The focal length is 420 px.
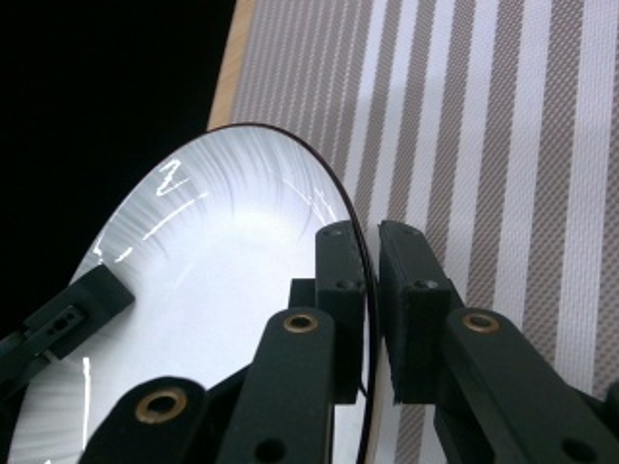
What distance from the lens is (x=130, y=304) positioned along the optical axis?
0.21 meters

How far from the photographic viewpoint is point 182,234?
0.20 m

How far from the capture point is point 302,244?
16.7cm

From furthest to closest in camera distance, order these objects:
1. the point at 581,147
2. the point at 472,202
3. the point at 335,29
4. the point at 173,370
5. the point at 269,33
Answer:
the point at 269,33 > the point at 335,29 > the point at 173,370 > the point at 472,202 > the point at 581,147

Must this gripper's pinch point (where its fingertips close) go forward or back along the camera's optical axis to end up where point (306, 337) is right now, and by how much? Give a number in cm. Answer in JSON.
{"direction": "back", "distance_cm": 4.5}

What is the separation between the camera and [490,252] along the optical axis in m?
0.16

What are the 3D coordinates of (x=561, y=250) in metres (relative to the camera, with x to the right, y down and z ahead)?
(0.086, 0.006, 0.137)

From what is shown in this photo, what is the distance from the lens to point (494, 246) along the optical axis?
15.5 cm

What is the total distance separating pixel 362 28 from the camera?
24.5 cm

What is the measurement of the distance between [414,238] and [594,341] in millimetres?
79

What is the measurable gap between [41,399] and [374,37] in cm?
24.6

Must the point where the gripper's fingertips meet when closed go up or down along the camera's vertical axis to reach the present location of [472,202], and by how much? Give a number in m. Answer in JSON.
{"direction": "up", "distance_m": 0.019}

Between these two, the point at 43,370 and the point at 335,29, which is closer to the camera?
the point at 43,370

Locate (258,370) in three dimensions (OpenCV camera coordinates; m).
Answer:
(-0.007, 0.020, 0.060)

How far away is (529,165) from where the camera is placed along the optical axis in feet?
0.50

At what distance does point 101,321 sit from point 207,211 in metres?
0.07

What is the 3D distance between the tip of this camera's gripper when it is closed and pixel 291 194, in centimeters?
6.7

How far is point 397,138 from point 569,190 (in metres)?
0.09

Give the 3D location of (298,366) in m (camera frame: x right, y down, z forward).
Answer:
(-0.001, 0.019, 0.060)

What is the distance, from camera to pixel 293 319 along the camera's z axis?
0.07 meters

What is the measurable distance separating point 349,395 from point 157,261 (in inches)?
6.05

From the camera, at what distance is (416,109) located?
200 mm

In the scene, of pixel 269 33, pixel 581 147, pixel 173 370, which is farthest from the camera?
pixel 269 33

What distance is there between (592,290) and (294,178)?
111 millimetres

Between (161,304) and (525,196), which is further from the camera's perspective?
(161,304)

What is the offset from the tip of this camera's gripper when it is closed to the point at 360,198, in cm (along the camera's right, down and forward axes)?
(1.2, -2.4, 10.3)
